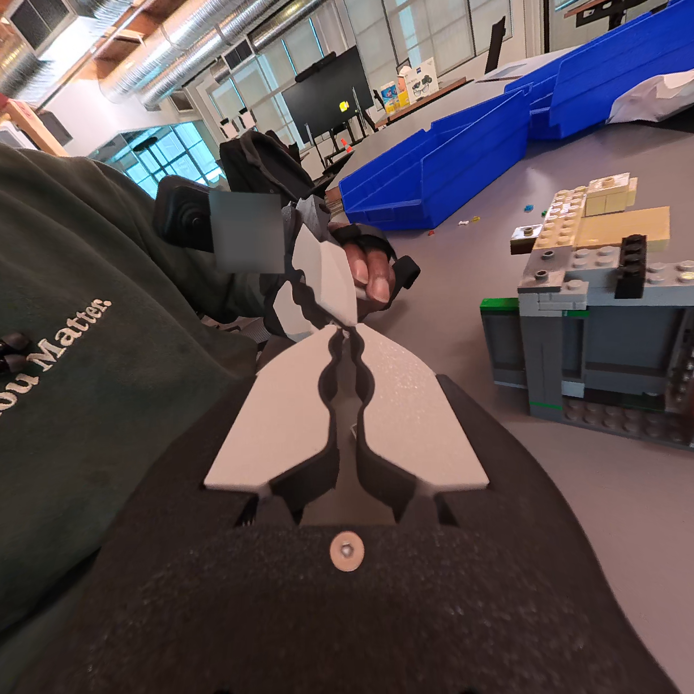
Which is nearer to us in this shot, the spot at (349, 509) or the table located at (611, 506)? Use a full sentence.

Comparing the spot at (349, 509) and the table located at (611, 506), the smaller distance from the camera belongs to the table located at (611, 506).

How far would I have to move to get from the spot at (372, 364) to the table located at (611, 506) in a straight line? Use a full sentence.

distance from the spot at (372, 364) to the table located at (611, 506) is roughly 13.8 cm

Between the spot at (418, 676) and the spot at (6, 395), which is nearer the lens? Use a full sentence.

Measured from the camera, the closer of the spot at (6, 395) and the spot at (418, 676) is the spot at (418, 676).

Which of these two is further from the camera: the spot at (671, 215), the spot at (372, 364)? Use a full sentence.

Between the spot at (671, 215) and the spot at (372, 364), the greater distance from the camera belongs to the spot at (671, 215).

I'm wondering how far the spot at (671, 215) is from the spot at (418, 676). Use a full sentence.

The real-world distance between the spot at (418, 676) and the spot at (671, 215) is approximately 39.5 cm.

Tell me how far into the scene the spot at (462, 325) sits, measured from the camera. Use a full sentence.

Relative to the camera, the spot at (462, 325) sits at a depth of 26.9 cm.

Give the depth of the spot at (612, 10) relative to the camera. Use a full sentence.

In this image, the depth of the spot at (612, 10) is roughly 227.6 cm.

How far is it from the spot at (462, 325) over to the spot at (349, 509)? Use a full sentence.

The spot at (462, 325) and the spot at (349, 509) sit about 18.2 cm from each other.

